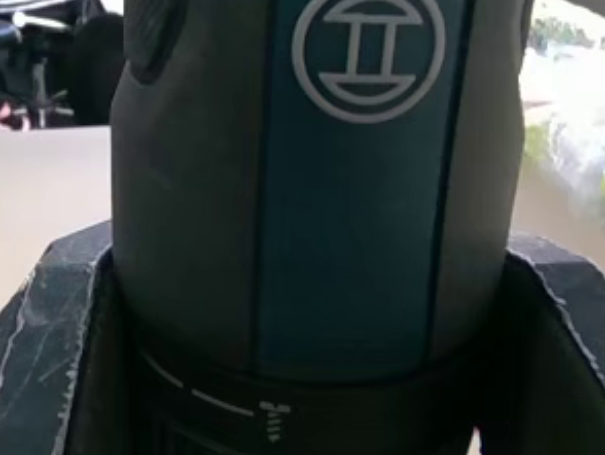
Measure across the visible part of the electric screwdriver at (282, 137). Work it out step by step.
Physical size ≈ 3.5 cm
Endpoints: (113, 132), (518, 145)
Size in the image = sqrt((518 - 113)^2 + (145 - 132)^2) = 405 px
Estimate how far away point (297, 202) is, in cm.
6.4
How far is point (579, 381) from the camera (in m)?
0.06
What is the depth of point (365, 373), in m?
0.07
